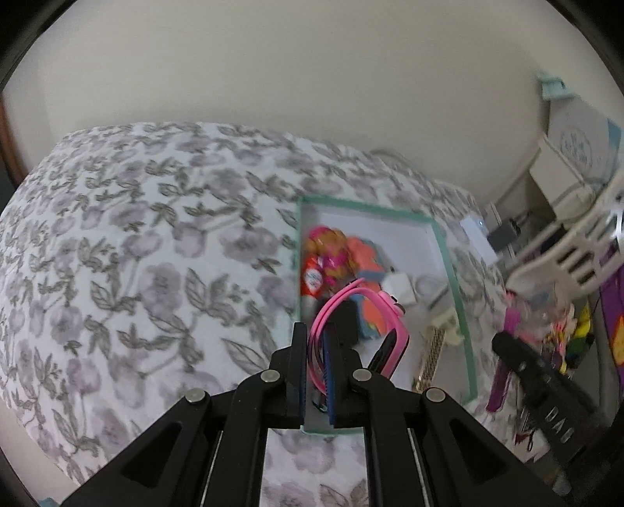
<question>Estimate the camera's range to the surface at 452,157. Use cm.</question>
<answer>46.7</answer>
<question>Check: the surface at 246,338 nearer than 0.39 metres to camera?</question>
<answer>Yep</answer>
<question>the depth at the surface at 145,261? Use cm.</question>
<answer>25.7</answer>
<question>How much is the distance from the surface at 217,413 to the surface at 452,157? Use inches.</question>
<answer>25.1</answer>
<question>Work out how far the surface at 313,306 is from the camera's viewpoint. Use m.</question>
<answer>0.258</answer>
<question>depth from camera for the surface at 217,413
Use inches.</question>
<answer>2.5</answer>
